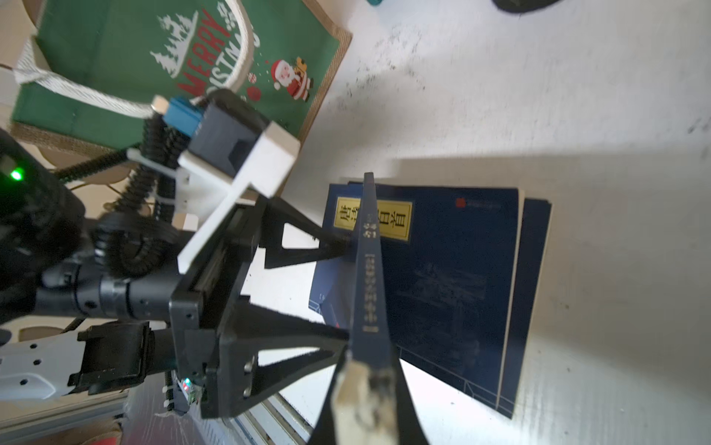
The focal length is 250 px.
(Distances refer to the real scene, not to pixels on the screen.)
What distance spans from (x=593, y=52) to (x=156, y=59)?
1.199 feet

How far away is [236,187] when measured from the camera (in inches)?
5.63

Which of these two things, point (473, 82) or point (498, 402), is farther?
point (473, 82)

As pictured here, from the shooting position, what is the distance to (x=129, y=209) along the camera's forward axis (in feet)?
0.42

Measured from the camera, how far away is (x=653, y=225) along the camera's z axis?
14.0cm

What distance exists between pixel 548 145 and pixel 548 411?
6.37 inches

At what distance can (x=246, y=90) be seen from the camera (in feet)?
0.97

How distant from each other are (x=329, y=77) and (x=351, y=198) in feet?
0.62

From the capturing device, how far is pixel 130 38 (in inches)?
8.72

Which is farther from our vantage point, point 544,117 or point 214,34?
point 214,34

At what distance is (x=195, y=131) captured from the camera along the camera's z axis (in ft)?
0.43

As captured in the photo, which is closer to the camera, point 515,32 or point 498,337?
point 498,337

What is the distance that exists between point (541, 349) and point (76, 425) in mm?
938

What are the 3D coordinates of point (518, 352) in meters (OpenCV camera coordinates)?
(0.100, 0.081, 0.159)

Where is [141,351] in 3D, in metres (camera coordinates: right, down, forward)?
(-0.336, 0.190, 0.380)

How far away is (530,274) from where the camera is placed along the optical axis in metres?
0.16

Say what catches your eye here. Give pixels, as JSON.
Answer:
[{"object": "top navy book", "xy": [369, 270]}]

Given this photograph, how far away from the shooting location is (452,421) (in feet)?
0.60
